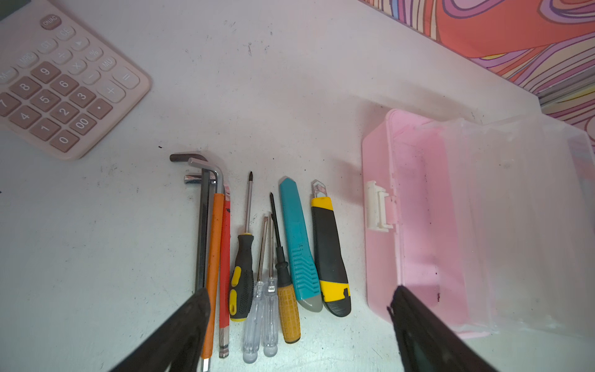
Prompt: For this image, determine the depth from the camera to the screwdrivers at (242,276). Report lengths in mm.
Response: 226 mm

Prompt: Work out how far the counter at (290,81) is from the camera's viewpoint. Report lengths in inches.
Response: 13.0 in

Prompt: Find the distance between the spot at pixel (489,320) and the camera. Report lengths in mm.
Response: 231 mm

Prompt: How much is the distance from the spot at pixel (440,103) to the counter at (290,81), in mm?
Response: 337 mm

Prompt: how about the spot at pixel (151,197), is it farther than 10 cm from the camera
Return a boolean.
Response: true

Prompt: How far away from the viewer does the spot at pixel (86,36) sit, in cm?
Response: 22.7 cm

